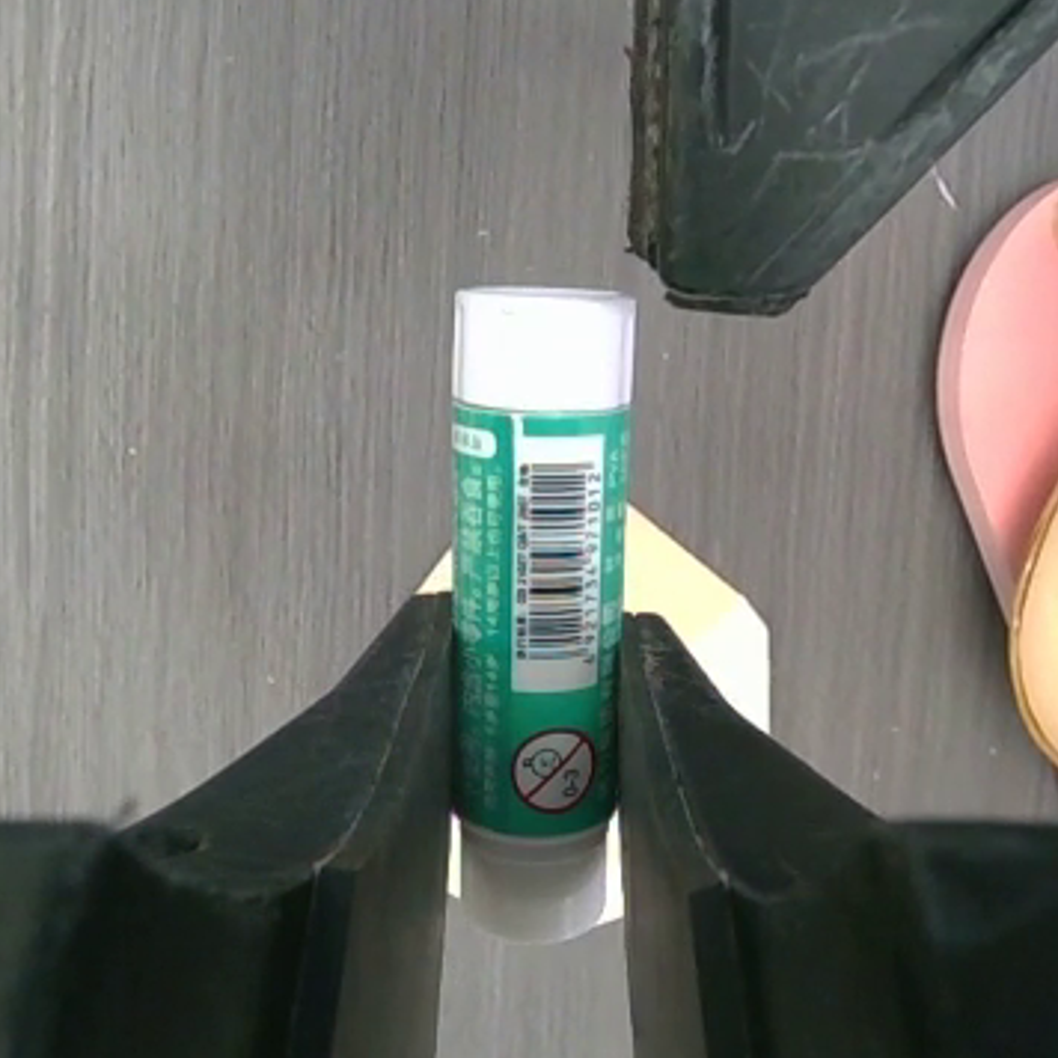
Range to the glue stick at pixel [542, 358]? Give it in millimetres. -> 116 millimetres
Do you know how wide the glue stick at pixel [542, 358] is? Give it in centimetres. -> 1.8 centimetres
